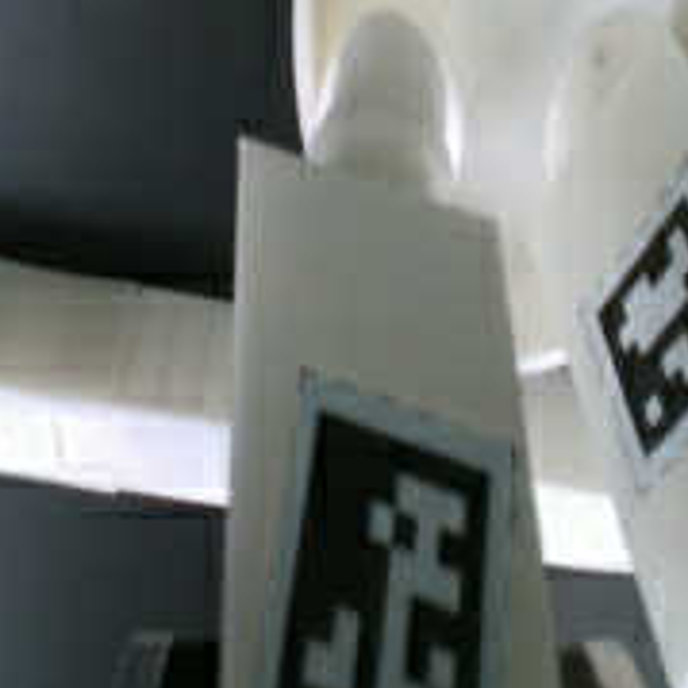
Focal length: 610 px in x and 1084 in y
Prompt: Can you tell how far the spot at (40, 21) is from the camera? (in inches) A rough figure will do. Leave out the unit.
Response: 6

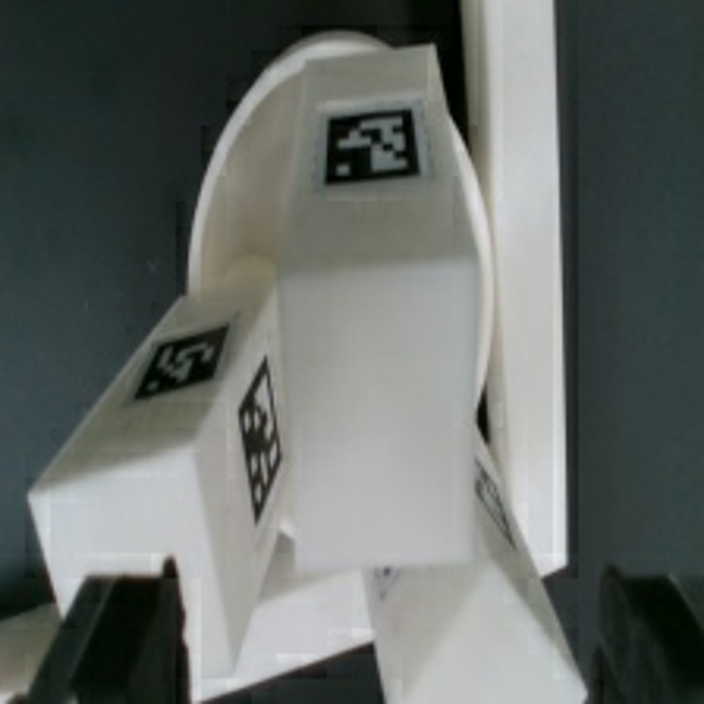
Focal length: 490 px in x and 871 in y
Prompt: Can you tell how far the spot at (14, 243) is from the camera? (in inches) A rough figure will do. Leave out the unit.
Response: 7

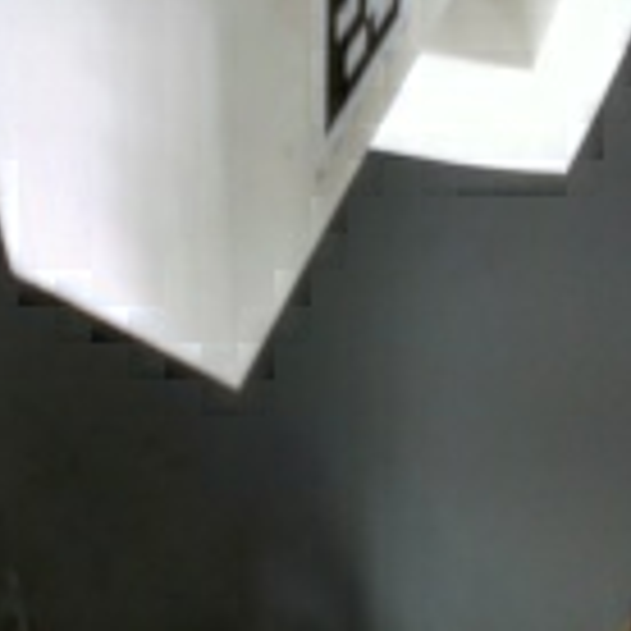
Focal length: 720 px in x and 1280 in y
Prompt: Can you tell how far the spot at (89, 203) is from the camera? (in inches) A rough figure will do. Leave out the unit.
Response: 3

